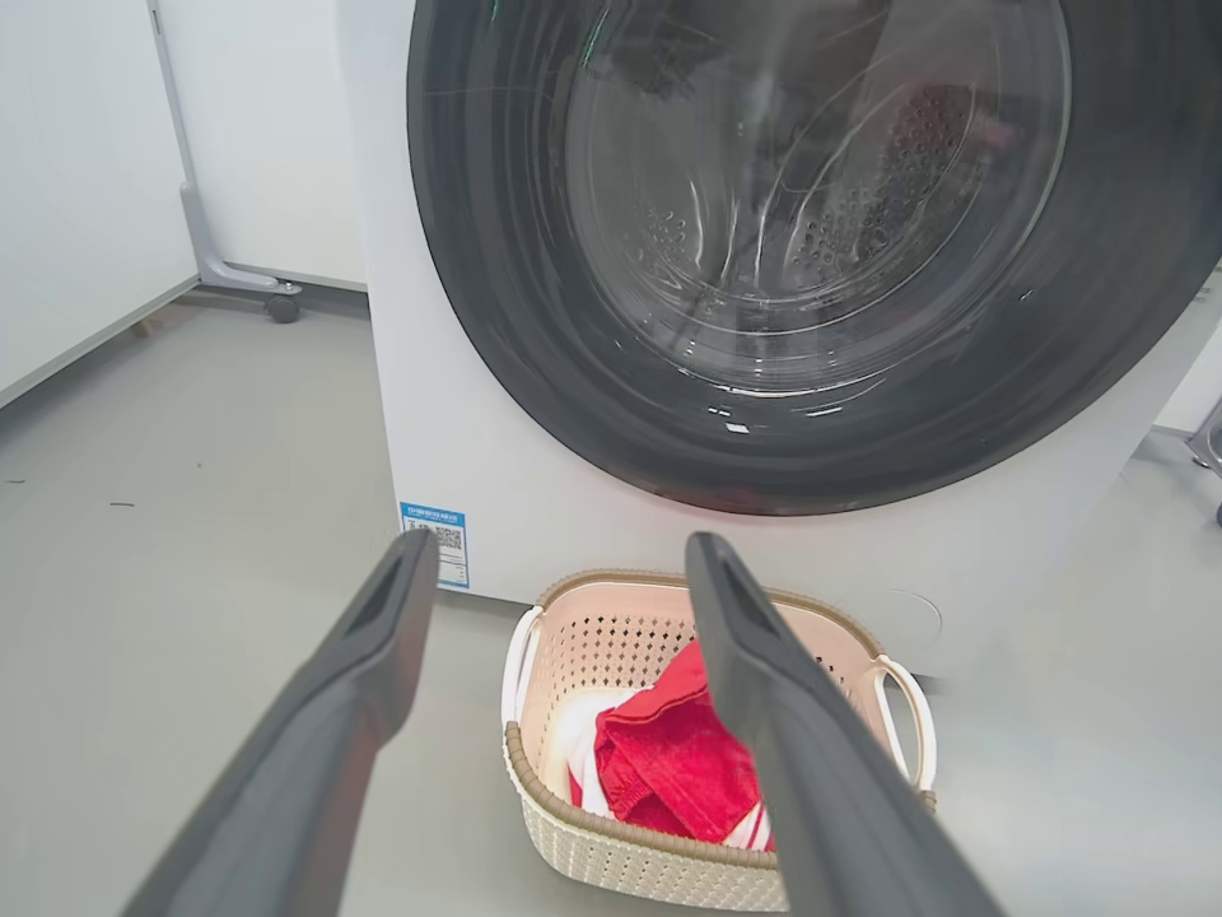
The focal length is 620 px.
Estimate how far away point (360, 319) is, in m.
1.253
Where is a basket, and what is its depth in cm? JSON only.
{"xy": [603, 632], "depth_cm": 55.5}
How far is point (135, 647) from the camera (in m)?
0.596
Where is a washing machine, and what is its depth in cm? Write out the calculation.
Position in the image: (796, 243)
Endpoints: (374, 337), (1206, 337)
Size in the image = 1206 − 374 = 832 px
Real size ≈ 57.0 cm
Depth = focal length × real size ÷ size in the image = 620 × 57.0 ÷ 832 = 42.5 cm
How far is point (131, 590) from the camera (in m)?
0.651
